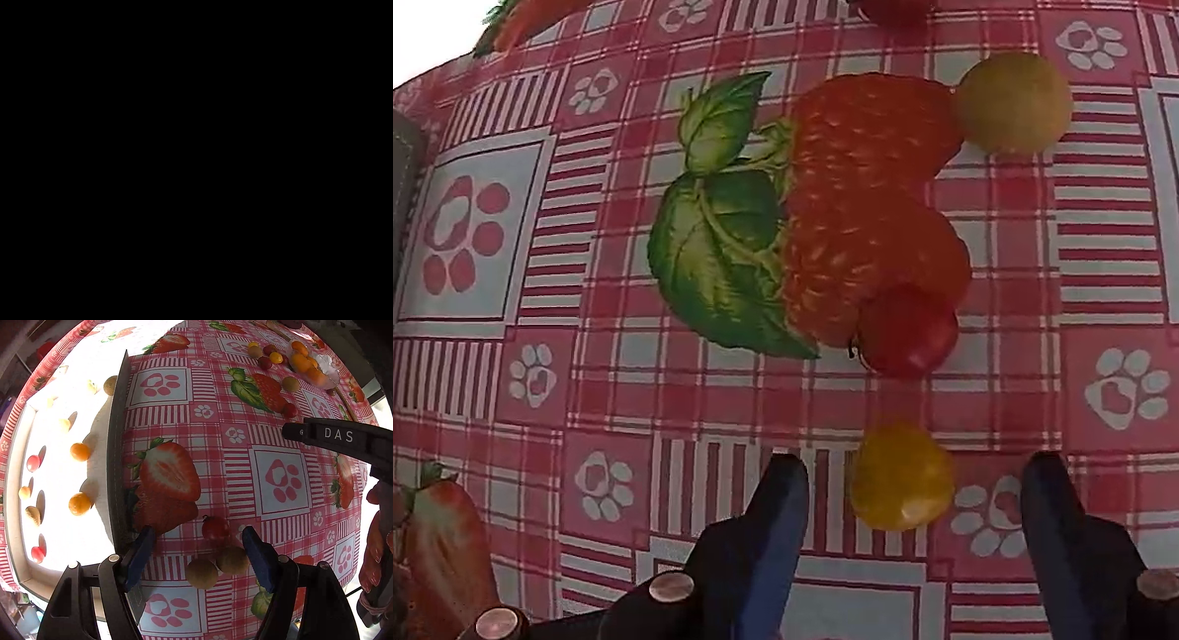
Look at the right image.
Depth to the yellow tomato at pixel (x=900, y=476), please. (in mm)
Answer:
The camera is 113 mm from the yellow tomato at pixel (x=900, y=476).
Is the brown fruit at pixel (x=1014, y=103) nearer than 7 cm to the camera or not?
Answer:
no
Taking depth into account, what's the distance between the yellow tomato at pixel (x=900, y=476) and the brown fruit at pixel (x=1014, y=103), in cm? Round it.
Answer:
About 8 cm, straight-line.
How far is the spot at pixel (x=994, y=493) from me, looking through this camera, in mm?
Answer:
I'd say 121 mm.
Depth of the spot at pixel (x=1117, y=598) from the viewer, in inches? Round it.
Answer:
It's about 3 in away.
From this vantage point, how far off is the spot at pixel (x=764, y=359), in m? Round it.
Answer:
Depth: 0.15 m.
